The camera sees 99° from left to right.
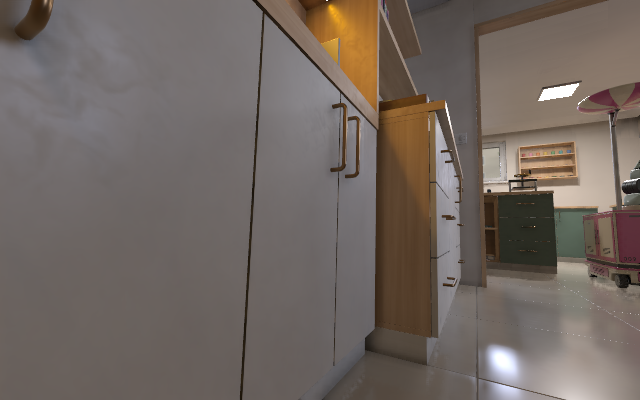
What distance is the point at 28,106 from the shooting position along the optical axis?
20.1 centimetres

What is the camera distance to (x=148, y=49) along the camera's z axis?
27.7 centimetres

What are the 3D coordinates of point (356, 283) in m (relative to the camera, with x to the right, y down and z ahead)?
(0.098, 0.224, 0.736)

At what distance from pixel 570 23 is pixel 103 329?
3.912 m

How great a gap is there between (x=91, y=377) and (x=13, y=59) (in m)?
0.252

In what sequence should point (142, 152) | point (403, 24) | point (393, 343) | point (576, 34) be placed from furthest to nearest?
point (576, 34) > point (403, 24) > point (393, 343) > point (142, 152)

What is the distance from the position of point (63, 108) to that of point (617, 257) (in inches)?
129.49

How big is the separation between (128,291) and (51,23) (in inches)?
8.98

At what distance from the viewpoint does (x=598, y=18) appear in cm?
253.1

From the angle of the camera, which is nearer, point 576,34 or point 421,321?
point 421,321

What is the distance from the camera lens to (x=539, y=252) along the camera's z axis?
294.1cm

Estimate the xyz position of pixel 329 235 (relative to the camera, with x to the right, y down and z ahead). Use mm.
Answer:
(21, 79, 608)

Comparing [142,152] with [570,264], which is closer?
[142,152]

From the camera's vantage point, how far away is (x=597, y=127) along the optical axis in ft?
15.593

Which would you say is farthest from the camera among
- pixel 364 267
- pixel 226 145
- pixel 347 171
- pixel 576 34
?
pixel 576 34

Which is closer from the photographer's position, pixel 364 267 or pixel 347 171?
pixel 347 171

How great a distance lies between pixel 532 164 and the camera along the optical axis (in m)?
5.135

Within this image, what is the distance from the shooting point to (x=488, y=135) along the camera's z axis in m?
5.552

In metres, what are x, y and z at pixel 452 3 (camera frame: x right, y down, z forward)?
(1.144, -1.697, 2.374)

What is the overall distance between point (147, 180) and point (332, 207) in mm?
406

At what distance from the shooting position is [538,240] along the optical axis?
9.698 ft

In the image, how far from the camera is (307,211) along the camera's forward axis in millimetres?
531

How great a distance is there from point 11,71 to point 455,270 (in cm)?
166.6
